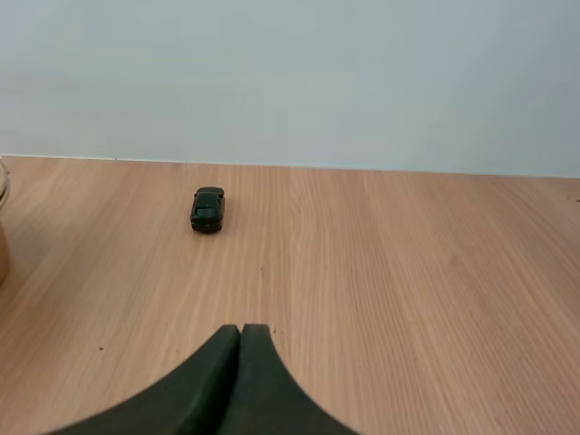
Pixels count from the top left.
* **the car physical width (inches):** 1.1
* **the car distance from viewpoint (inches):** 14.5
